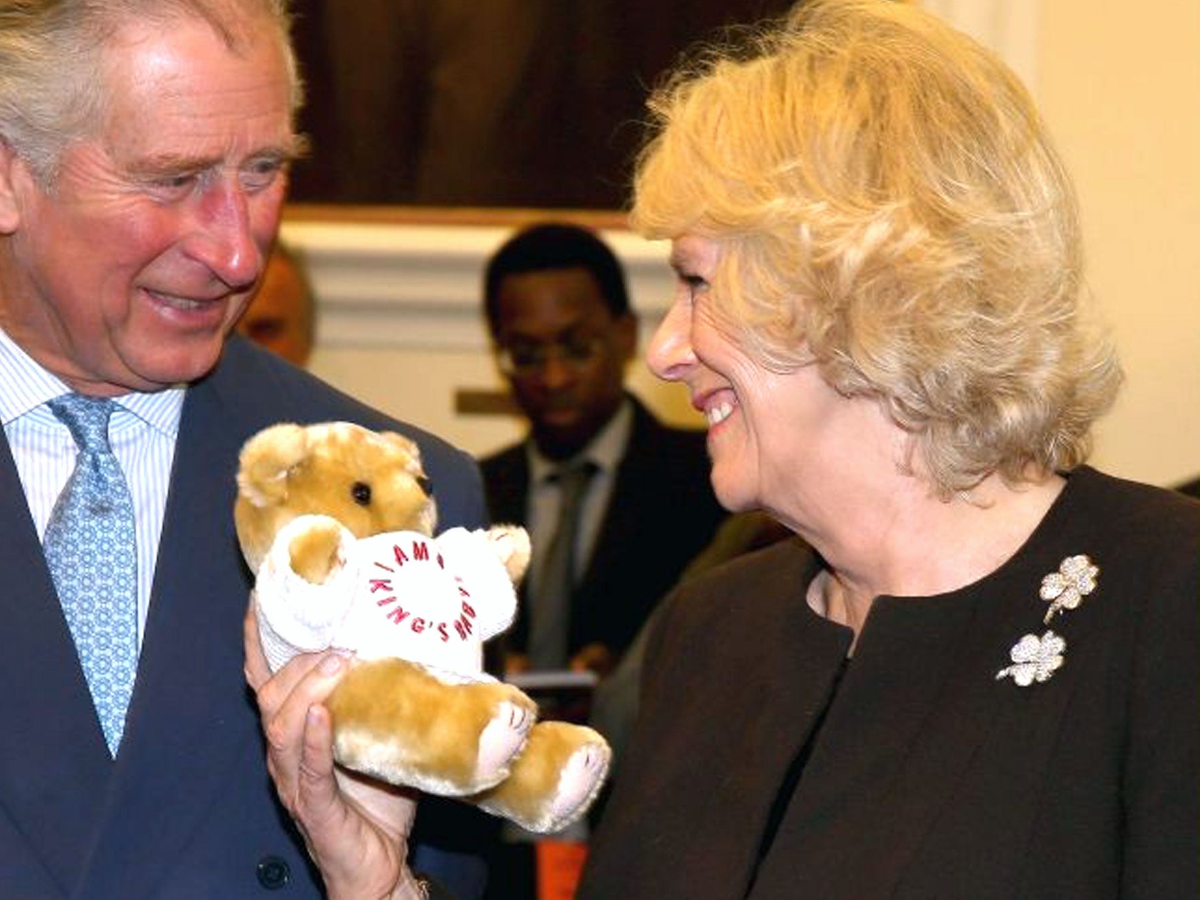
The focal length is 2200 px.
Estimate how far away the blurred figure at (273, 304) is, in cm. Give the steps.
Edge pixels: (300, 254), (259, 345)
Real span ≈ 23.3 cm
Span in the image = √((300 - 259)² + (345 - 254)²) = 100 px
Distance from the camera = focal length × real span / span in the image = 2200 × 23.3 / 100 = 512.6 cm
